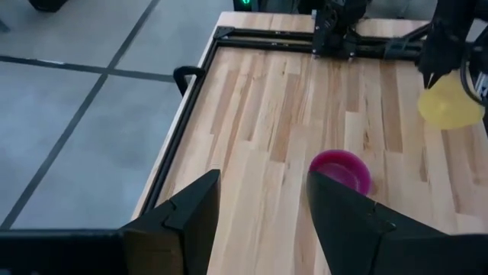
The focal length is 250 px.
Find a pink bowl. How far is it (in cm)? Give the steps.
Position in the image: (336, 163)
Endpoints: (317, 155), (372, 180)
Size in the image = √((372 − 317)² + (180 − 155)²) = 60 px
Physical size ≈ 12.1 cm
Depth = focal length × physical size ÷ size in the image = 250 × 12.1 ÷ 60 = 50.4 cm
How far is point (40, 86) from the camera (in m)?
2.179
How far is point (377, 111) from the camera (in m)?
0.653
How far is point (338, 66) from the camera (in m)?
0.748
